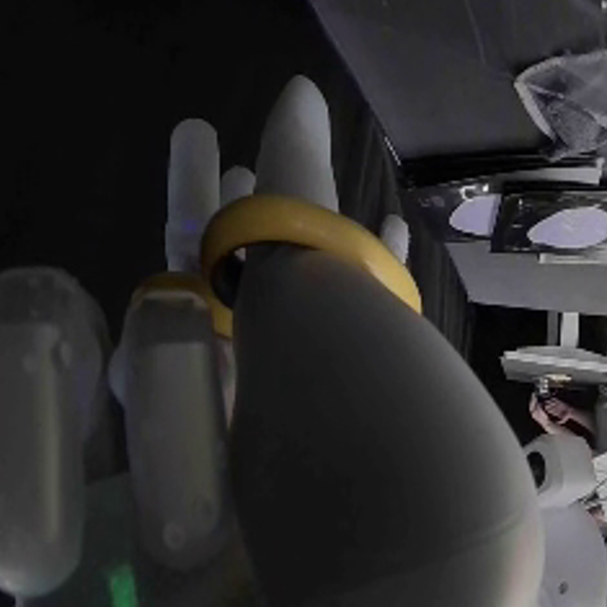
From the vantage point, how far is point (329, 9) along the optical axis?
6.75 inches

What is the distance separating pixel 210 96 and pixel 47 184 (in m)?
0.260

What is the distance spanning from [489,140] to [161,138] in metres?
0.387

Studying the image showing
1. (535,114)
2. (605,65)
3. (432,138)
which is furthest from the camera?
(432,138)

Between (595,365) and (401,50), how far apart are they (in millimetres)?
1353

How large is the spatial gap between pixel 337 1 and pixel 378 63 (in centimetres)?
4.8

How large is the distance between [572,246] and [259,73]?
51.9 cm

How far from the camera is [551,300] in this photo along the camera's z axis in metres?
0.491

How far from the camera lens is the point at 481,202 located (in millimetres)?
298

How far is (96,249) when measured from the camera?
0.370 m

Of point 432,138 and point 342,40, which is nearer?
point 342,40

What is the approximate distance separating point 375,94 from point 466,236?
21.3 cm

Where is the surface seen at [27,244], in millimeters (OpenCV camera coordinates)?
(-296, -45, 302)

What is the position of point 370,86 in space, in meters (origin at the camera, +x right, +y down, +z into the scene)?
(0.047, -0.122, 0.223)

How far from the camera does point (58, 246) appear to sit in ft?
1.089

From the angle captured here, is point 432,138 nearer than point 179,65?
Yes

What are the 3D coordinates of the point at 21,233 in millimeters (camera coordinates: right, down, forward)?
(-299, -53, 296)

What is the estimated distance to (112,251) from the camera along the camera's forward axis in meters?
0.386

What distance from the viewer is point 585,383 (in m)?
1.182

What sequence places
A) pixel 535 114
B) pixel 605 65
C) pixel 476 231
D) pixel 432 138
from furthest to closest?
pixel 476 231 > pixel 432 138 > pixel 535 114 > pixel 605 65

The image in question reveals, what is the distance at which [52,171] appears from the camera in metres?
0.313

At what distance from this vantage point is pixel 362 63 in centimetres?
20.5

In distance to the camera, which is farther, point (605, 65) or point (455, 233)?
point (455, 233)
